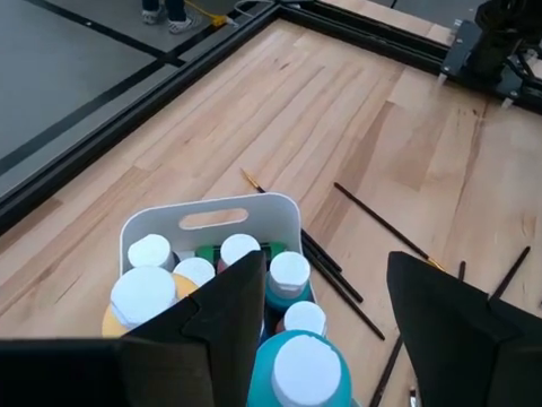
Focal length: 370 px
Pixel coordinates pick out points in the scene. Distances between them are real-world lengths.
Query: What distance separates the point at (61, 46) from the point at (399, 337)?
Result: 2.335 m
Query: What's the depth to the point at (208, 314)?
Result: 0.068 m
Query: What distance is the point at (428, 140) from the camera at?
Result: 0.487 m
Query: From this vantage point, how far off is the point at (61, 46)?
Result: 2.044 m
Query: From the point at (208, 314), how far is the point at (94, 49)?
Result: 2.366 m
